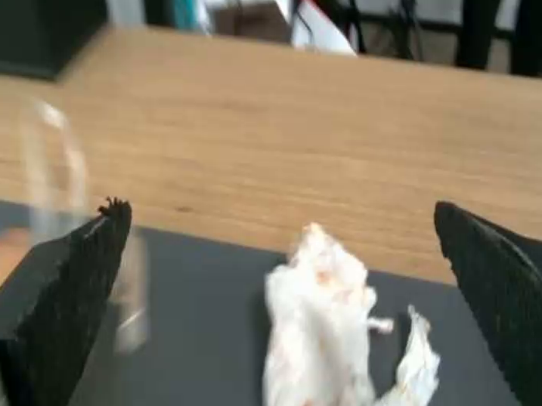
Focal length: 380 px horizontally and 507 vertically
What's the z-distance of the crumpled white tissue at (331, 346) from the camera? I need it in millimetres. approximately 172mm
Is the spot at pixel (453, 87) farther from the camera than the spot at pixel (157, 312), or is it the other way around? the spot at pixel (453, 87)
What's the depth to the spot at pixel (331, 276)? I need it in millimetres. approximately 189mm
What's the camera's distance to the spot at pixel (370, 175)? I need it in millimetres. approximately 292mm
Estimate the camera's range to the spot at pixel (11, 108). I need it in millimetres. approximately 317mm
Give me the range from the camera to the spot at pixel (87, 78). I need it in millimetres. approximately 353mm
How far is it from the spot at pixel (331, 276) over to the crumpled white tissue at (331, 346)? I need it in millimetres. approximately 27mm
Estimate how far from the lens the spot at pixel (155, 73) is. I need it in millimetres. approximately 367mm
